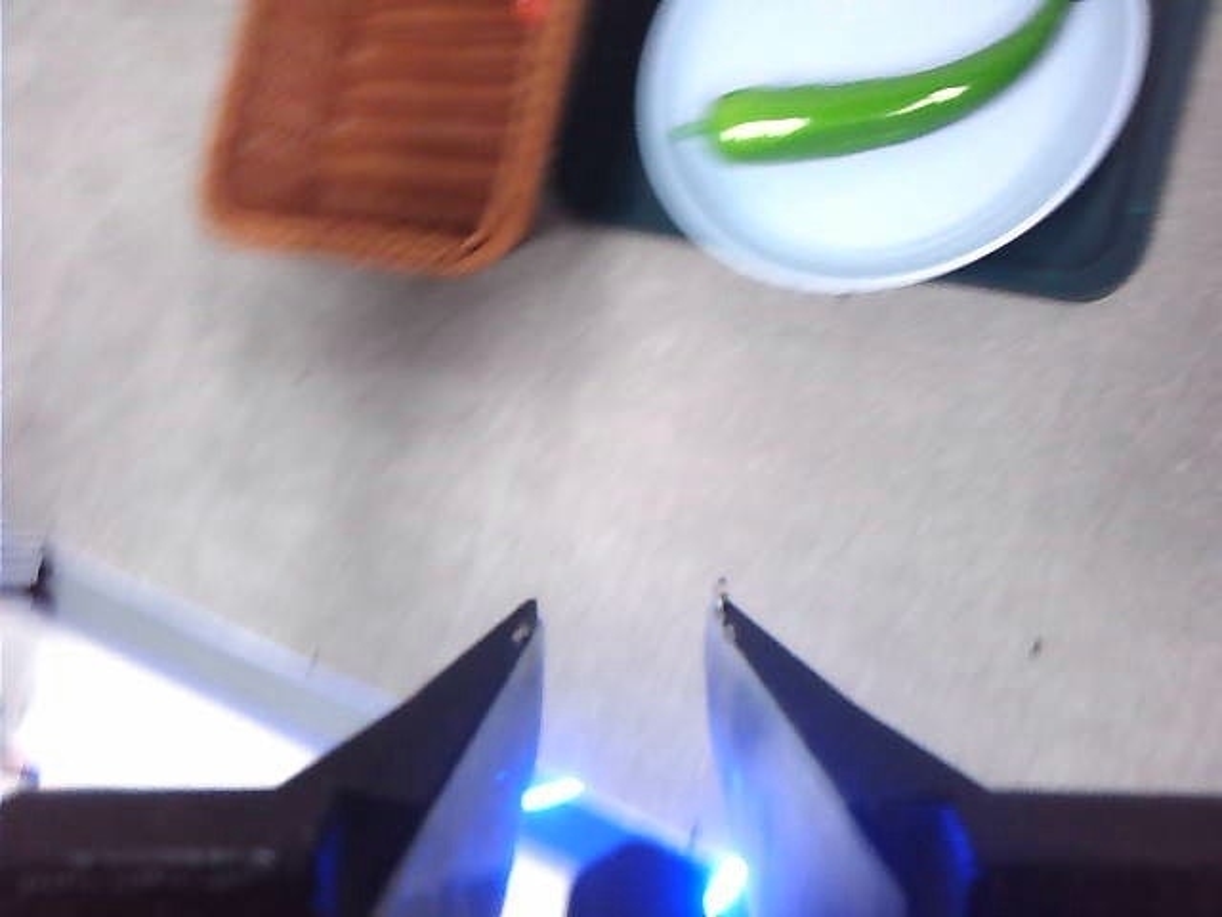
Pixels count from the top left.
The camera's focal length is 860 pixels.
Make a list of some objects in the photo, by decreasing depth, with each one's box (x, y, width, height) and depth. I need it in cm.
- brown basket: [204, 0, 378, 275], 47.4 cm
- green chili pepper: [672, 0, 401, 162], 37.1 cm
- white plate: [638, 0, 511, 292], 36.9 cm
- dark green tray: [556, 0, 653, 300], 34.6 cm

